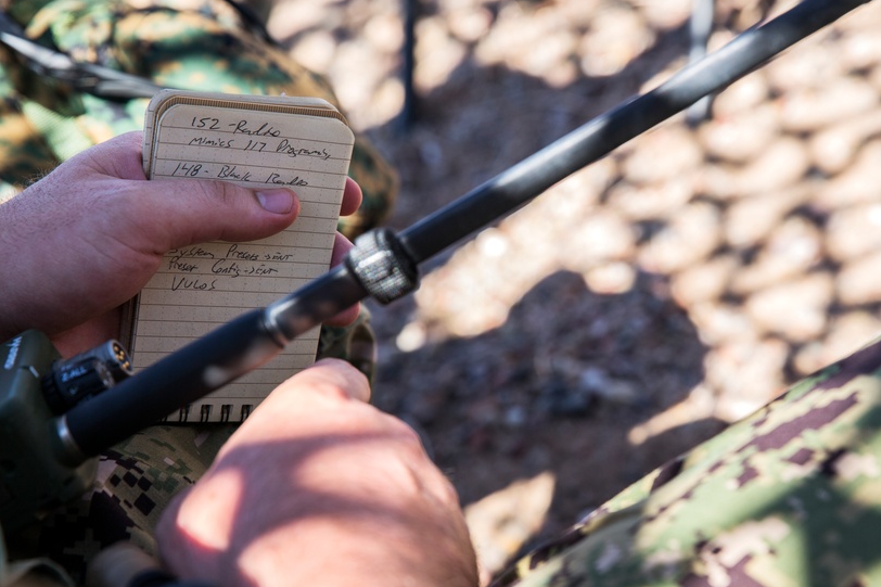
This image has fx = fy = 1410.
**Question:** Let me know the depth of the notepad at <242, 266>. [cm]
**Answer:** 61.2

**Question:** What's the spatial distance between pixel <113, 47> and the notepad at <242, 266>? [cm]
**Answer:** 29.4

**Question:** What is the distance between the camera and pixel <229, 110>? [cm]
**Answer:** 58.8

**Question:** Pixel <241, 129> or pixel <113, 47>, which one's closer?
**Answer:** pixel <241, 129>

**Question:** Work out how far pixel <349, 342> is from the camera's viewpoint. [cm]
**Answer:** 72.1

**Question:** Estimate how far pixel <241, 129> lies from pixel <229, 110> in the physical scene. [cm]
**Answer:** 1.1

